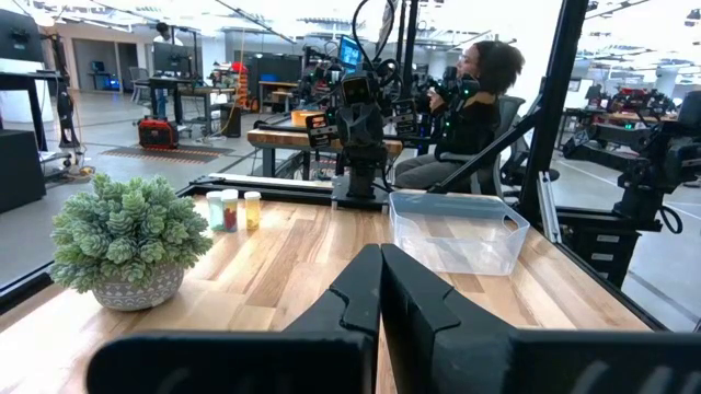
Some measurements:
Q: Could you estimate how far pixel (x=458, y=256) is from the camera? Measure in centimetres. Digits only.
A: 50.2
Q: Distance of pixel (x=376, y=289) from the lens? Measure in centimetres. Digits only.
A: 7.5
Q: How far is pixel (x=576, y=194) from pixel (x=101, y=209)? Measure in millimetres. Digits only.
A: 4300
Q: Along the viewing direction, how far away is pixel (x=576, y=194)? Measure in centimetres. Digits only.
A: 374.0
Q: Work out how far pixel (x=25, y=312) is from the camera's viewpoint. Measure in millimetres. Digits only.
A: 365
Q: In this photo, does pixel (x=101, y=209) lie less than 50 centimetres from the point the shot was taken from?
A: Yep
